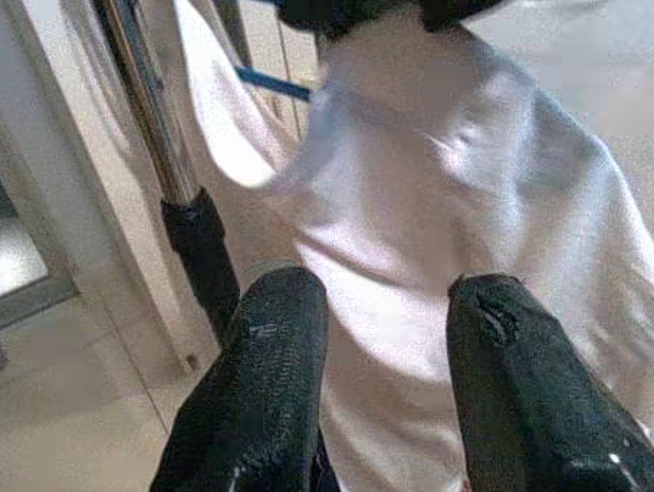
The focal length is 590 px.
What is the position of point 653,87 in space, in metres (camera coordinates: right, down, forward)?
(0.254, -0.124, 0.447)

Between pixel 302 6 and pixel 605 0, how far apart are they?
0.276 m

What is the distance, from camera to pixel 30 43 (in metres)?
0.879

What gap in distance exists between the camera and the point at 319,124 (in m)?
0.292

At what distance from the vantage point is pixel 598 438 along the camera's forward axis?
61 mm

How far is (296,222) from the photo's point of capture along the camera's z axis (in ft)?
1.041

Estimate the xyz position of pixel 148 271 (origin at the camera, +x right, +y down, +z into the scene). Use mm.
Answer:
(-313, 45, 1026)

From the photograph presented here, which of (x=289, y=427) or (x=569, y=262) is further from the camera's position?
(x=569, y=262)

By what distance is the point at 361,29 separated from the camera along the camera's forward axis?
0.892 feet

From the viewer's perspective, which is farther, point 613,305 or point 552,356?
point 613,305

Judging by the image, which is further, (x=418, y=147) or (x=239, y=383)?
(x=418, y=147)

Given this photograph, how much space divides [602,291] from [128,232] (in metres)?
0.822

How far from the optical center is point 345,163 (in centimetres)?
30.2

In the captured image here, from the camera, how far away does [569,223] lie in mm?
292

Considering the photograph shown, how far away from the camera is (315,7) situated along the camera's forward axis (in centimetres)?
25.9

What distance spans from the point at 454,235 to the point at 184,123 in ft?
0.508

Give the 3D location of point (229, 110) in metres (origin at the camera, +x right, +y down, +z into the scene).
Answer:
(-0.052, -0.073, 0.313)

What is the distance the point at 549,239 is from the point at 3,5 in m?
1.031

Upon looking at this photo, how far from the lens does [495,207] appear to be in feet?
0.949

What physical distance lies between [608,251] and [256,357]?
27.8 centimetres

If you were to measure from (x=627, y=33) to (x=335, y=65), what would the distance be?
0.901 ft
